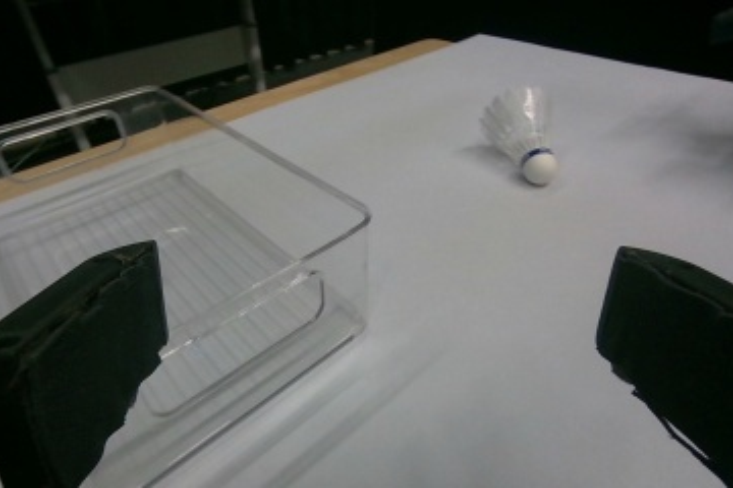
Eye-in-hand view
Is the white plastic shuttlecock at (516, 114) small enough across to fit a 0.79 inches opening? No.
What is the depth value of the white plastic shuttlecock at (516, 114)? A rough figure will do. 14 inches.
